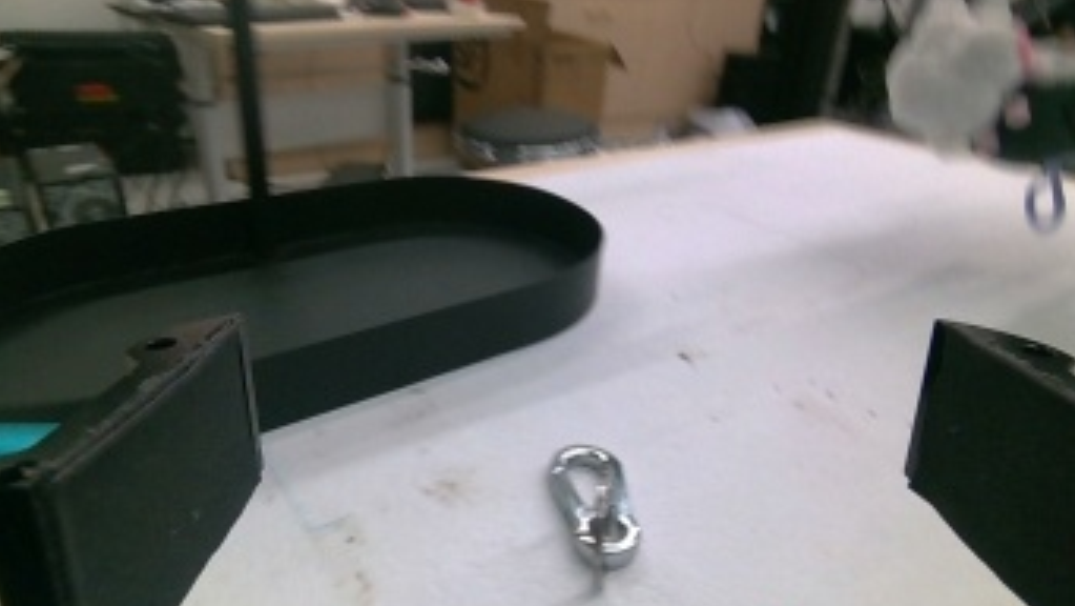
Q: depth from camera for the small metal snap clip
No need to be exact. Write numbers in words.
A: Twenty-one centimetres.
Q: Edge to edge, how wide is the small metal snap clip? No need to be exact. Write numbers in words.
A: Two centimetres.
